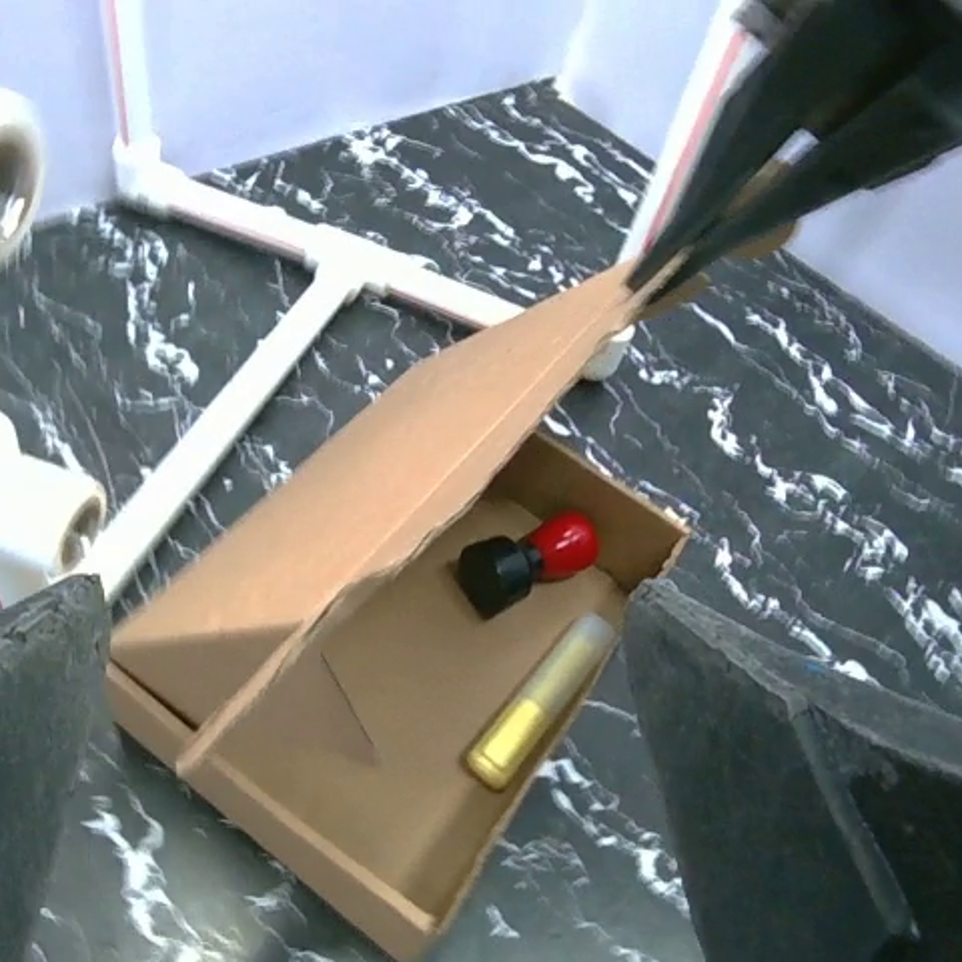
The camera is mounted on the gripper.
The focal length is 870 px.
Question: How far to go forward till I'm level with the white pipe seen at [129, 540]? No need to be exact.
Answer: 0.19 m

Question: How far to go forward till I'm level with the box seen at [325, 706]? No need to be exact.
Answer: 0.12 m

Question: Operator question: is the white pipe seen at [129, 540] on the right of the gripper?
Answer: no

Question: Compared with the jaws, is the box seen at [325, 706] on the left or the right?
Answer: left

